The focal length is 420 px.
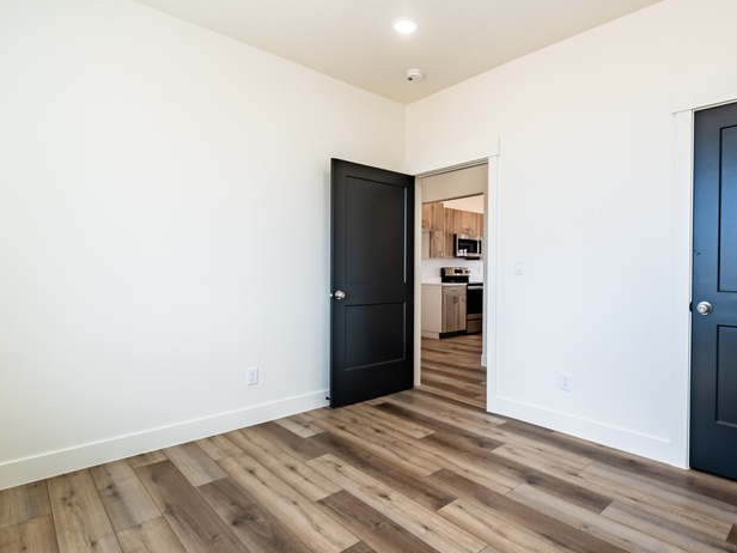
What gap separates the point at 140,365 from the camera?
292 cm

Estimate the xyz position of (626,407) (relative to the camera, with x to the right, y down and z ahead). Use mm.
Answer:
(1660, 835, 2482)

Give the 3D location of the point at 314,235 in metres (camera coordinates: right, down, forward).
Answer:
(-0.40, -0.35, 3.67)

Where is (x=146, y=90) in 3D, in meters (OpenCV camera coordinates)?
(-1.35, -1.18, 2.92)

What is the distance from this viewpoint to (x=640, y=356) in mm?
2412

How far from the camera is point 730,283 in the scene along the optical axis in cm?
205

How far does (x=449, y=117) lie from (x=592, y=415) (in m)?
2.71

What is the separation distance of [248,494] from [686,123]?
315 cm

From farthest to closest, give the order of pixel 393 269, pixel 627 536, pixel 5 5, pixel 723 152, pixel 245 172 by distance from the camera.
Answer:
pixel 393 269
pixel 245 172
pixel 5 5
pixel 723 152
pixel 627 536

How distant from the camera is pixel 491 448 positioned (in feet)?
8.79

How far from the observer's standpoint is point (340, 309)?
3.65 meters

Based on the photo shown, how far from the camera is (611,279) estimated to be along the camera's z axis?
255 cm

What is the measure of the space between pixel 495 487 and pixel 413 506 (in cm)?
47

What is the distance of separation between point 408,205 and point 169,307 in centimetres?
217

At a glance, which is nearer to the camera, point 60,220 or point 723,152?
point 723,152

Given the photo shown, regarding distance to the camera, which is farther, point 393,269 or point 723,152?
point 393,269

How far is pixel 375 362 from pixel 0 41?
10.3 feet

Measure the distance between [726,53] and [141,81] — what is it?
347 cm

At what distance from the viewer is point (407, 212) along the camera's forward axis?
4.04m

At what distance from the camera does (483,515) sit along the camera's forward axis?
1.95m

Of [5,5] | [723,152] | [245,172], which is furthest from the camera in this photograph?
[245,172]

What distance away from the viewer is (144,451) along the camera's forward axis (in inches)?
115

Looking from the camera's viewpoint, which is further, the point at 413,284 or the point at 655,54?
the point at 413,284
